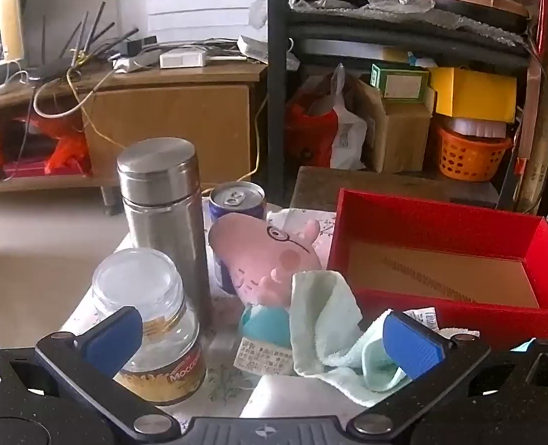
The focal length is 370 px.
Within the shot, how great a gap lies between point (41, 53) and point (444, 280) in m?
1.265

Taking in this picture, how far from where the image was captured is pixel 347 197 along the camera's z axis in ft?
1.488

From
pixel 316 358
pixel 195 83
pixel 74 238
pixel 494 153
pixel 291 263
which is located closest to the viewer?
pixel 316 358

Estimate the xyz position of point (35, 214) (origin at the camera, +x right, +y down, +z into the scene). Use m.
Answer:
(-0.742, -0.028, 0.997)

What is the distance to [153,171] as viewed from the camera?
10.01 inches

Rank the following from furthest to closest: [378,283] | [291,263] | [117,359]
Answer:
1. [378,283]
2. [291,263]
3. [117,359]

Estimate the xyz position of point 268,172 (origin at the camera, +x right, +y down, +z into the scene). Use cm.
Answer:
(-1.2, -11.2, 83.3)

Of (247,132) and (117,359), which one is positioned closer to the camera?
(117,359)

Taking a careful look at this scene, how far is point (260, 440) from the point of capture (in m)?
0.056

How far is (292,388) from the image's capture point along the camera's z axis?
231 millimetres

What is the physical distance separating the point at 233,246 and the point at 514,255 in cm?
38.5

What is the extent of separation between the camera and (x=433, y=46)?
625 mm

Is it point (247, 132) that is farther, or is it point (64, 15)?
point (64, 15)

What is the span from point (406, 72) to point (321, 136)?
0.260m

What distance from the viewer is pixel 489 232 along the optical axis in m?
0.429

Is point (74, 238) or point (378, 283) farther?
point (74, 238)

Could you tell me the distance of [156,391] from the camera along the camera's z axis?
26.1 centimetres

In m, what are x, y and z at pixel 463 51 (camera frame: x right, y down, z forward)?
(0.376, -0.340, 0.617)

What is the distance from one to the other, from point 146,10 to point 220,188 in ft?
2.947

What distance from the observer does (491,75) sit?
0.694m

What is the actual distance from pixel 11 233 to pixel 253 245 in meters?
0.987

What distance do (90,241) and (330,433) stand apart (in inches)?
38.93

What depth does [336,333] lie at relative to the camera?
27.2cm
